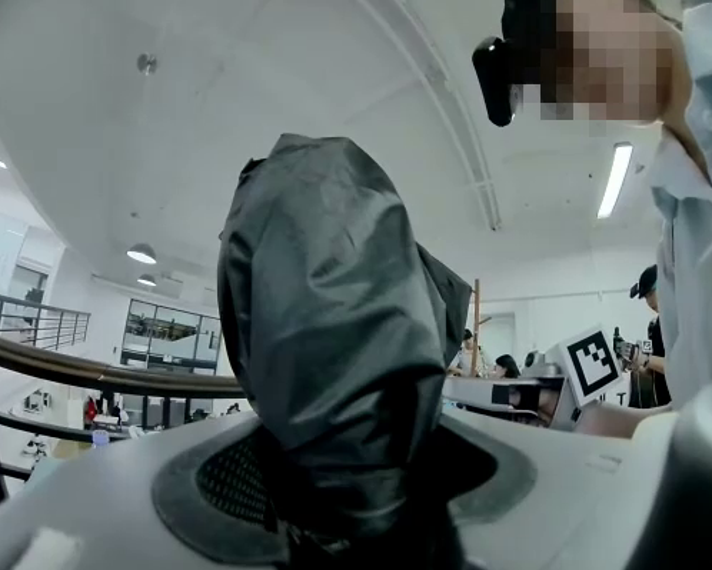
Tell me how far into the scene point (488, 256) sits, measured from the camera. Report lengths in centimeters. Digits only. 351.0
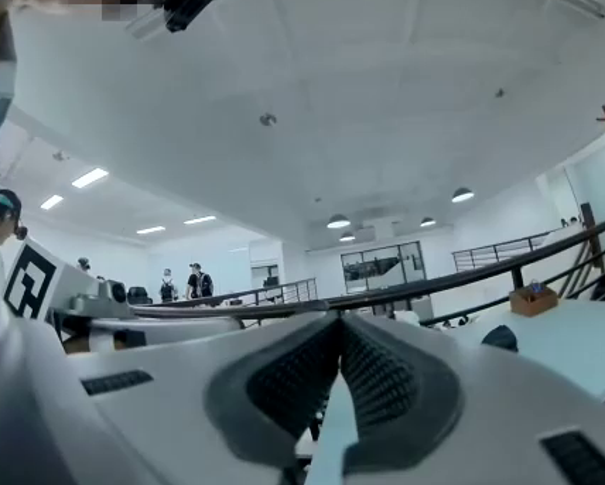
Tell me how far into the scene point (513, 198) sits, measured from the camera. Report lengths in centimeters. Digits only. 365.0
